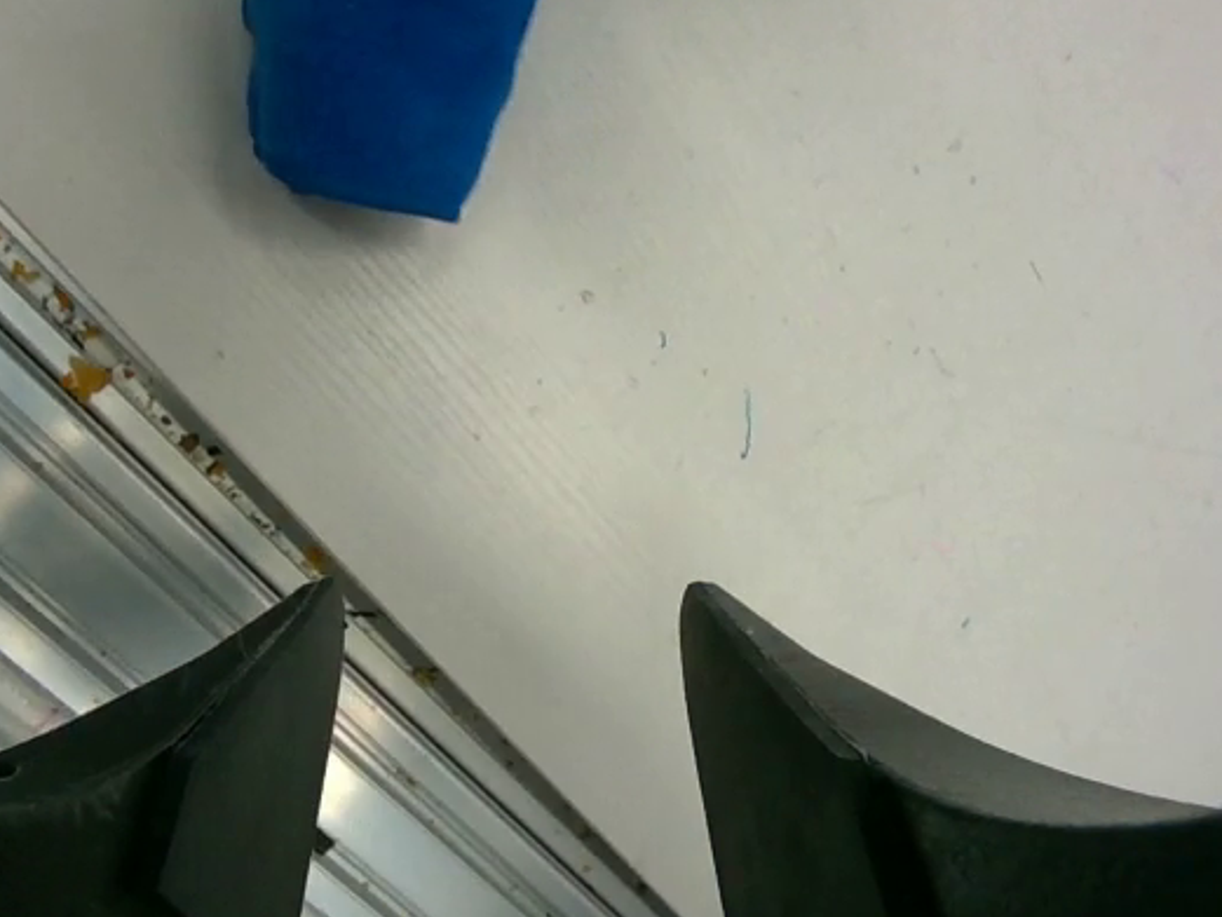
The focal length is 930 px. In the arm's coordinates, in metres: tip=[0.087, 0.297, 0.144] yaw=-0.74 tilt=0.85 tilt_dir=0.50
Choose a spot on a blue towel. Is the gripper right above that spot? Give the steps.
Blue towel: pixel (388, 22)
Spot straight below the gripper: (357, 518)
Offset right in the picture ~ -0.004 m
Offset up in the picture ~ 0.118 m
Picture right, in the arm's axes = (cos(yaw), sin(yaw)) = (cos(-0.74), sin(-0.74)) = (0.738, -0.674)
Picture up, in the arm's axes = (-sin(yaw), cos(yaw)) = (0.674, 0.738)
Move = offset right * picture right + offset up * picture up = -0.004 * (0.738, -0.674) + 0.118 * (0.674, 0.738) = (0.077, 0.090) m
Goal = tip + move = (0.087, 0.297) + (0.077, 0.090) = (0.164, 0.387) m
Distance to move = sqrt(0.077**2 + 0.090**2) = 0.118 m
Lined up (within 0.02 m)? 0.118 >= 0.02, so no
